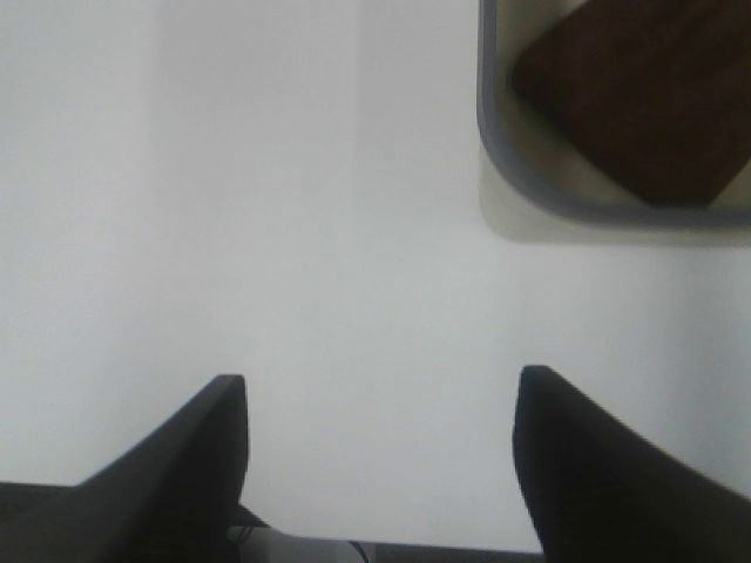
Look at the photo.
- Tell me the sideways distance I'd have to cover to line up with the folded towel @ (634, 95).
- 18 centimeters right
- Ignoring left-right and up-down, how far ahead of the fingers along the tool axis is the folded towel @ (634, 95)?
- 30 centimeters
